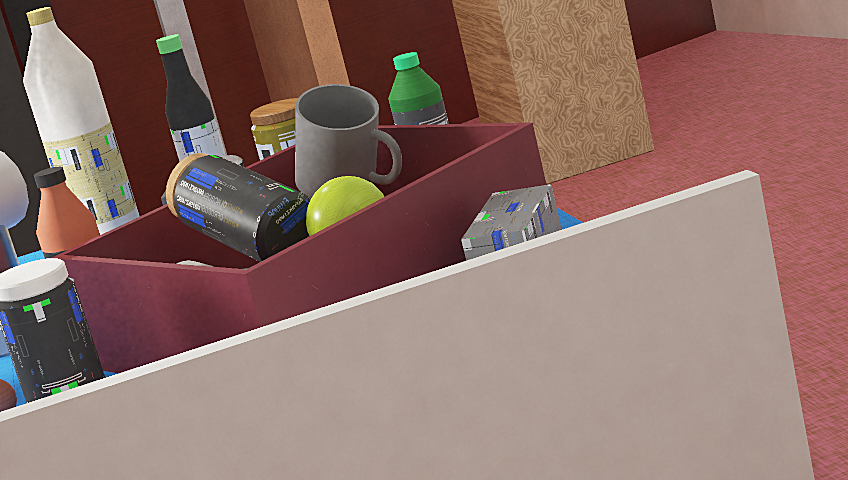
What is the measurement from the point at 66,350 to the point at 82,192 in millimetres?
606

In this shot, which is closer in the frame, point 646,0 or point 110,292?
point 110,292

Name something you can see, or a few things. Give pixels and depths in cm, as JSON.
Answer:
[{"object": "mug", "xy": [339, 146], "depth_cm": 162.8}]

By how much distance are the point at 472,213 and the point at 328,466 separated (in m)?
0.429

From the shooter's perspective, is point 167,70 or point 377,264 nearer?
point 377,264

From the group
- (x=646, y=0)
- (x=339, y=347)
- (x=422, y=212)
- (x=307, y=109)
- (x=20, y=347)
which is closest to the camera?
(x=339, y=347)

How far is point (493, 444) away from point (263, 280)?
268 mm

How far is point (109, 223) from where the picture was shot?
196.9 cm

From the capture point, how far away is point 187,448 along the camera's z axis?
3.728 ft

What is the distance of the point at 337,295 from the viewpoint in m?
1.408

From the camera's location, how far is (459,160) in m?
1.519

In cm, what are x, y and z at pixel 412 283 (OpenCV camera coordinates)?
(-0.9, 3.2, 116.5)

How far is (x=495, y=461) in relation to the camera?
1.207m

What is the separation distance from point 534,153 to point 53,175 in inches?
19.16

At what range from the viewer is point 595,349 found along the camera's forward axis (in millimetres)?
1209

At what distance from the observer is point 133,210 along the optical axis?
199.6cm

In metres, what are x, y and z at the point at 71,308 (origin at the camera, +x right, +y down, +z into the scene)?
(-0.312, 0.061, 1.382)

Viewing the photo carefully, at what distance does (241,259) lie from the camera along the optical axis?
5.577ft
